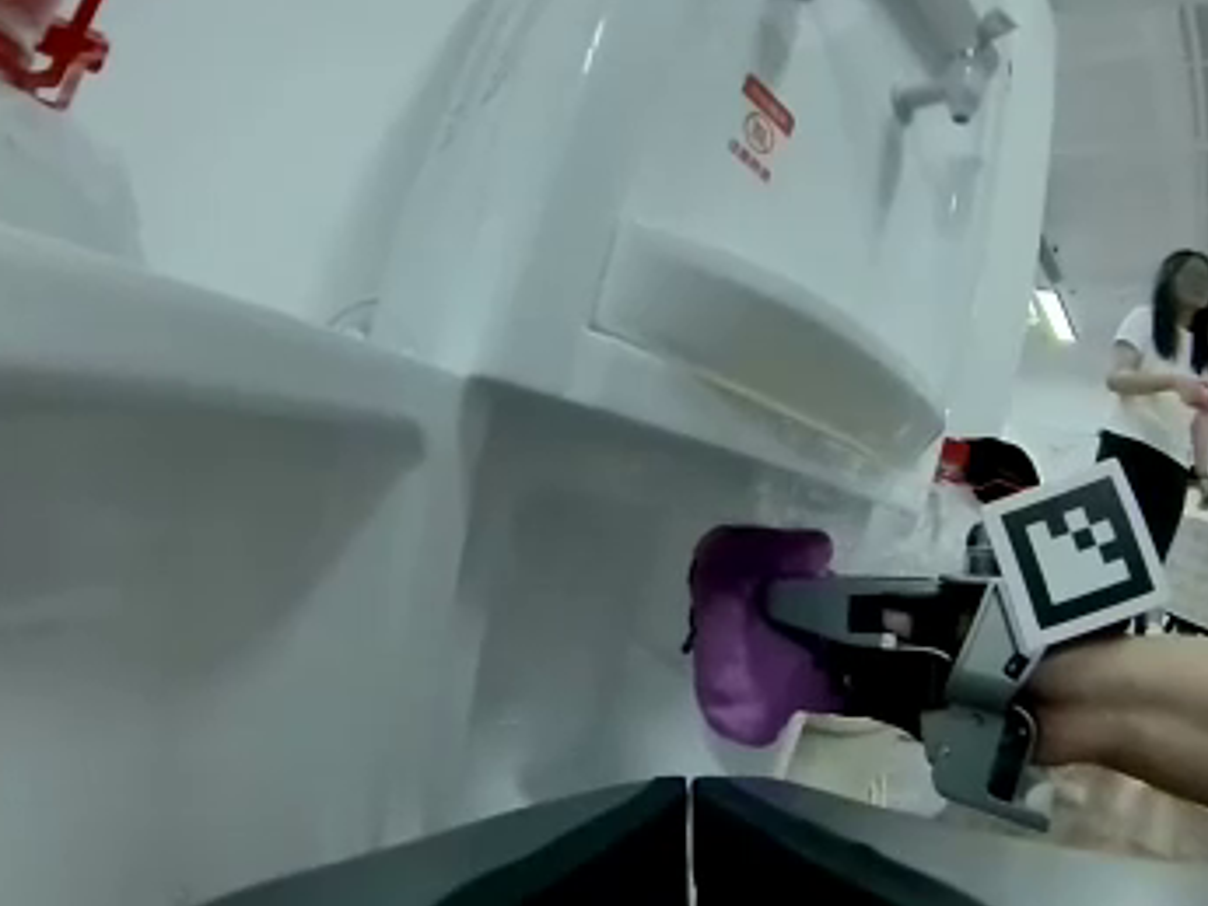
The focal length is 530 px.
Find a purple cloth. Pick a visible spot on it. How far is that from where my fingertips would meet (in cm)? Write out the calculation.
Where the fingertips would meet: pixel (713, 770), depth ~ 11.0 cm
Purple cloth: pixel (758, 673), depth ~ 28.2 cm
Forward = object depth - fingertip depth = 28.2 - 11.0 = 17.2 cm
Right of the fingertips ~ 3.6 cm
Down from the fingertips ~ 2.7 cm
Straight-line distance = sqrt(forward**2 + right**2 + down**2) = sqrt(17.2**2 + 3.6**2 + 2.7**2) = 17.8 cm
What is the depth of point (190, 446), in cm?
8.2
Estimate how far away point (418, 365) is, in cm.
11.6
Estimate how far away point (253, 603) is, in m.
0.11
